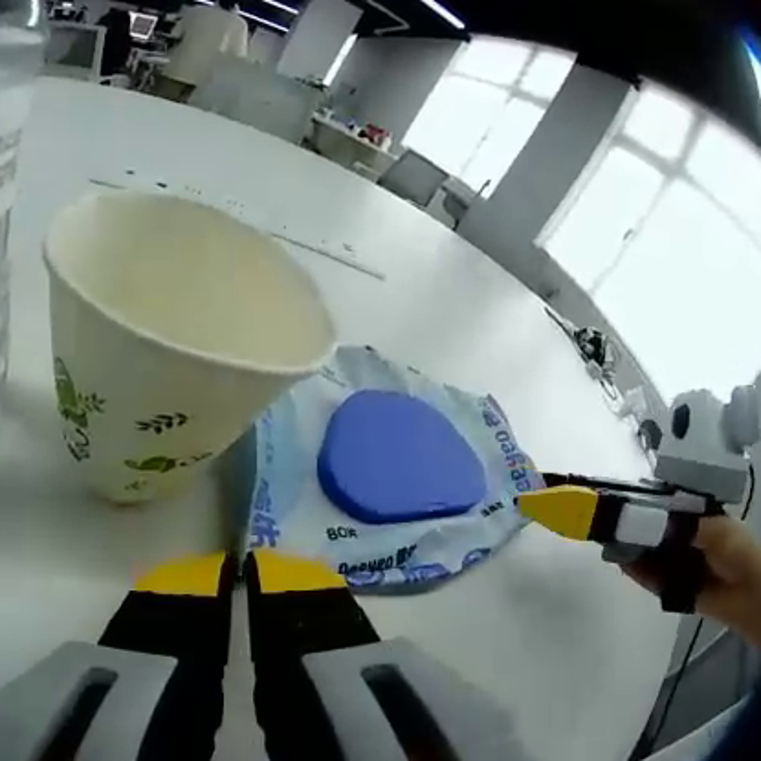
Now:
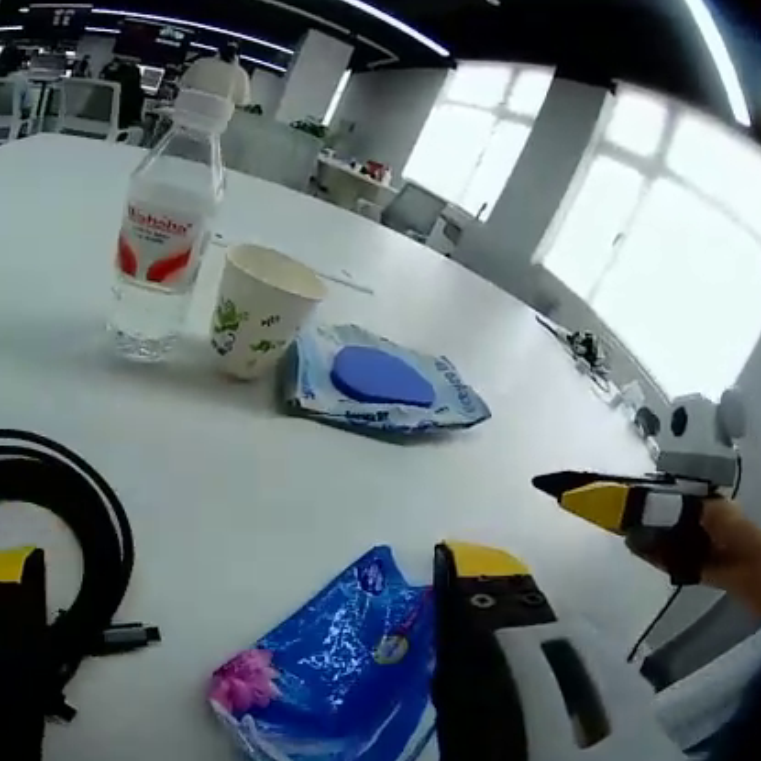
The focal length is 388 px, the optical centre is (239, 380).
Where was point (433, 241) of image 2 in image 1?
[433, 212]
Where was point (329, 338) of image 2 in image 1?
[324, 376]
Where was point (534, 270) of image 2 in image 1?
[537, 254]
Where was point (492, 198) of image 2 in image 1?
[496, 176]
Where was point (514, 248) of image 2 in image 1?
[517, 229]
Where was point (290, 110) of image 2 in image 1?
[289, 68]
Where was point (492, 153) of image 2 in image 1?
[500, 130]
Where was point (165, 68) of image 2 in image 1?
[159, 17]
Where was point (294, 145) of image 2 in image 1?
[288, 99]
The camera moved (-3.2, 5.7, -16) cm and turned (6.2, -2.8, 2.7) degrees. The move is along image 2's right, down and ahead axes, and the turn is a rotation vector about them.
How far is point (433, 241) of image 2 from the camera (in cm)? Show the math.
Match in image 1: (433, 212)
Lens distortion: too large to triangulate
Depth ≈ 275.4 cm
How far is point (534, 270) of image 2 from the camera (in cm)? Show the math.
Match in image 1: (537, 254)
Lens distortion: too large to triangulate
Depth ≈ 207.0 cm
